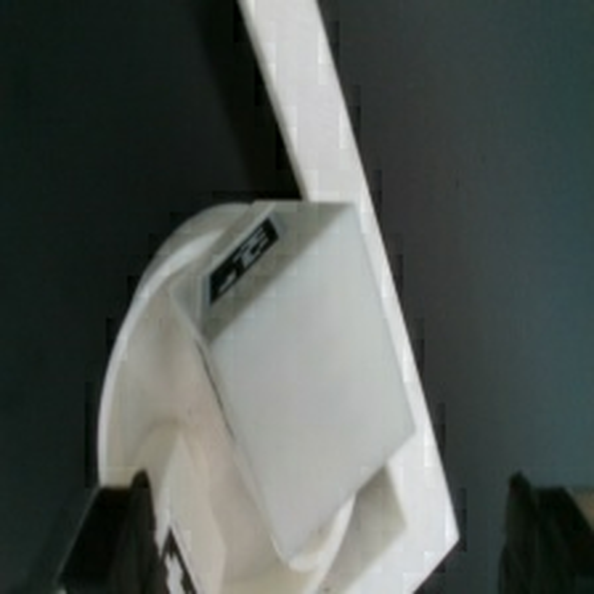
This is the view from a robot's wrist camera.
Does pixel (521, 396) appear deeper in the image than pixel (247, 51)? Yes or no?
yes
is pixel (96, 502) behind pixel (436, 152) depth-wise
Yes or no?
no
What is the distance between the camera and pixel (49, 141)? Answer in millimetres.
Depth: 160 millimeters.
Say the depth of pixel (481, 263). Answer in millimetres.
That's 202 millimeters.
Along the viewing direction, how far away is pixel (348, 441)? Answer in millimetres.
94 millimeters, roughly.
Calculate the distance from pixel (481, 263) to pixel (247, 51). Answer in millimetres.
Close to 123 millimeters.
